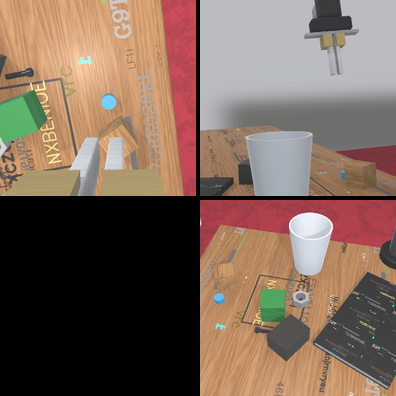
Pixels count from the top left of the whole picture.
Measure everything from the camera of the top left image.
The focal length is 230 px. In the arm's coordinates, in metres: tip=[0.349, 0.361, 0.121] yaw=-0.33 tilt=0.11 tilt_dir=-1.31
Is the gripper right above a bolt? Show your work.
Bolt: pixel (20, 74)
Going straight down, the gripper lands at: (105, 88)
Offset right in the image ≈ -0.112 m
Offset up in the image ≈ 0.023 m
Image right, in the arm's axes = (cos(yaw), sin(yaw)) = (cos(-0.33), sin(-0.33)) = (0.946, -0.324)
Image up, in the arm's axes = (-sin(yaw), cos(yaw)) = (0.324, 0.946)
Move = offset right × image right + offset up × image up = -0.112 × (0.946, -0.324) + 0.023 × (0.324, 0.946) = (-0.098, 0.058) m
Target = tip + move = (0.349, 0.361) + (-0.098, 0.058) = (0.251, 0.419) m
Distance to move = √((-0.098)² + 0.058²) = 0.114 m
Lined up (within 0.02 m)? 0.114 ≥ 0.02, so no
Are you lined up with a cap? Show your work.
Cap: pixel (108, 101)
Going straight down, the gripper lands at: (105, 88)
Offset right in the image ≈ 0.005 m
Offset up in the image ≈ -0.016 m
Image right, in the arm's axes = (cos(yaw), sin(yaw)) = (cos(-0.33), sin(-0.33)) = (0.946, -0.324)
Image up, in the arm's axes = (-sin(yaw), cos(yaw)) = (0.324, 0.946)
Move = offset right × image right + offset up × image up = 0.005 × (0.946, -0.324) + (-0.016) × (0.324, 0.946) = (0.000, -0.017) m
Target = tip + move = (0.349, 0.361) + (0.000, -0.017) = (0.349, 0.344) m
Distance to move = √(0.000² + (-0.017)²) = 0.017 m
Lined up (within 0.02 m)? 0.017 < 0.02, so yes
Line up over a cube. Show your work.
Cube: pixel (118, 131)
Going straight down, the gripper lands at: (105, 88)
Offset right in the image ≈ 0.017 m
Offset up in the image ≈ -0.049 m
Image right, in the arm's axes = (cos(yaw), sin(yaw)) = (cos(-0.33), sin(-0.33)) = (0.946, -0.324)
Image up, in the arm's axes = (-sin(yaw), cos(yaw)) = (0.324, 0.946)
Move = offset right × image right + offset up × image up = 0.017 × (0.946, -0.324) + (-0.049) × (0.324, 0.946) = (0.000, -0.052) m
Target = tip + move = (0.349, 0.361) + (0.000, -0.052) = (0.349, 0.309) m
Distance to move = √(0.000² + (-0.052)²) = 0.052 m
Lined up before the move (within 0.02 m)? 0.052 ≥ 0.02, so no
